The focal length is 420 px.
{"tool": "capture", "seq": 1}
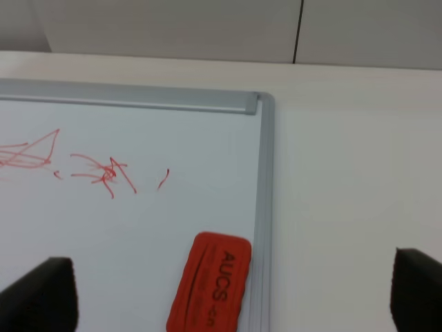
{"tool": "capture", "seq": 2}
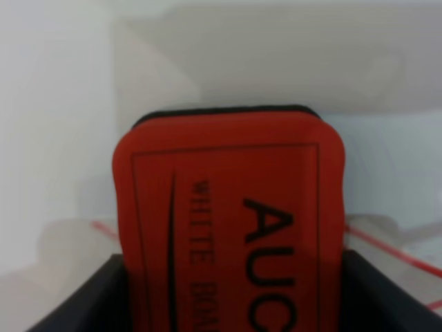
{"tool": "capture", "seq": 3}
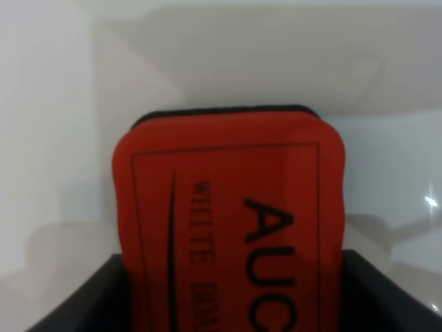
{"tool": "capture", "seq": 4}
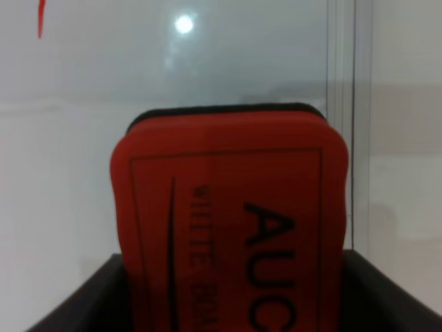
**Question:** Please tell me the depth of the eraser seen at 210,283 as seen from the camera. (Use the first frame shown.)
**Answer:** Around 38.1cm.

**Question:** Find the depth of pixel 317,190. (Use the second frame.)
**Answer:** I'd estimate 9.1cm.

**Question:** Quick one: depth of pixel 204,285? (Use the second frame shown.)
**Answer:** It's 9.5cm away.

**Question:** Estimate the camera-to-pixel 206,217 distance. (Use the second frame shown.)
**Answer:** Approximately 9.2cm.

